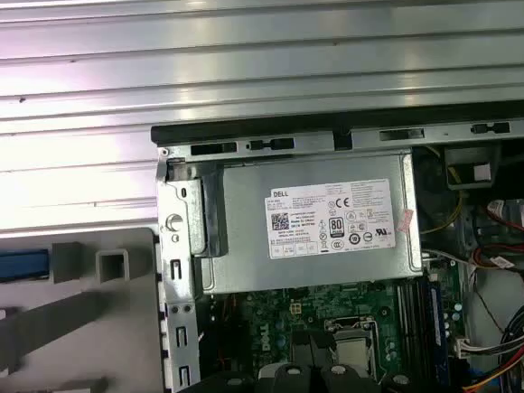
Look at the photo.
Comparing how far the caddy at <68, 318> and the power supply at <307, 223> are from the camera, the farther is the caddy.
The estimated length of the power supply at <307, 223> is 11.5 centimetres.
A gripper closing on the power supply at <307, 223> needs an opening of about 7.8 centimetres.
